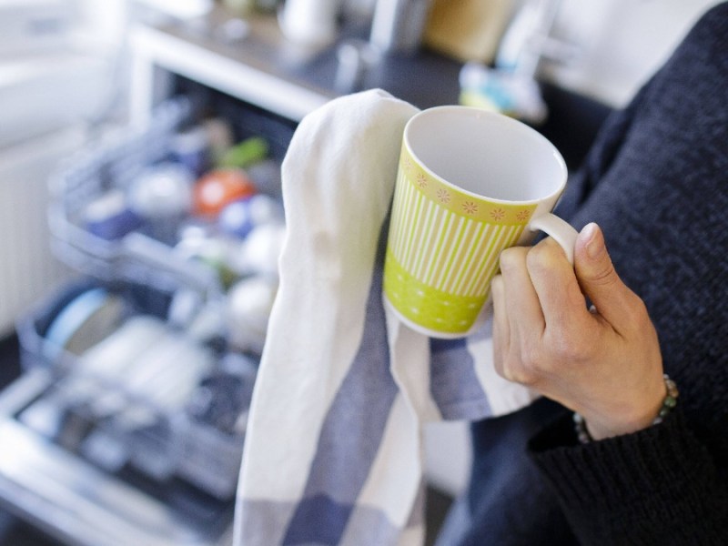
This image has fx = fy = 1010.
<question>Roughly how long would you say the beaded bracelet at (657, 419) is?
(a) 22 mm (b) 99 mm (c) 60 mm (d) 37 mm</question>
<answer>(c) 60 mm</answer>
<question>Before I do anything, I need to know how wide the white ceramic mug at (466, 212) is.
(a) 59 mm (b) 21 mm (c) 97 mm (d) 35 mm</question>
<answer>(c) 97 mm</answer>
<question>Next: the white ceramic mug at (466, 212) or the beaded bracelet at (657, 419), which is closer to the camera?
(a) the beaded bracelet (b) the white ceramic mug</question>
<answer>(b) the white ceramic mug</answer>
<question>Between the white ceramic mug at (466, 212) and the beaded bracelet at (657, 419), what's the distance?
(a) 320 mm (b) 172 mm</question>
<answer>(b) 172 mm</answer>
